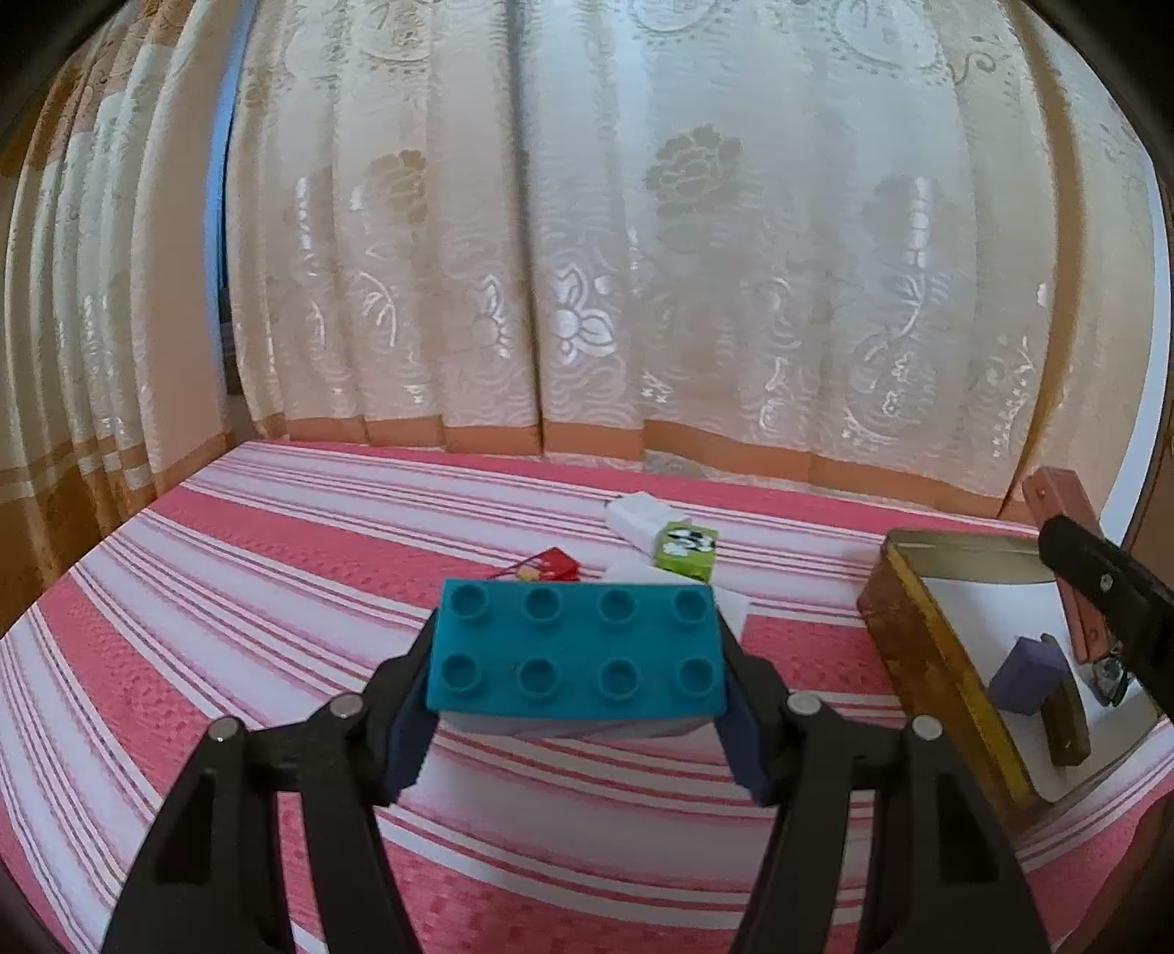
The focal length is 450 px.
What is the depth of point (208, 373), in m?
0.387
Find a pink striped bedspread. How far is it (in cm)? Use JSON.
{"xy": [258, 594], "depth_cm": 22.9}
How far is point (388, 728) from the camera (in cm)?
7.0
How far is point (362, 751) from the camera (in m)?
0.066
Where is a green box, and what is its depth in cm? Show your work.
Position in the image: (687, 548)
Endpoints: (657, 538), (714, 558)
Size in the image = √((714 − 657)² + (558 − 538)²) = 60 px
True size ≈ 3.4 cm
Distance = focal length × true size / size in the image = 450 × 3.4 / 60 = 25.5 cm
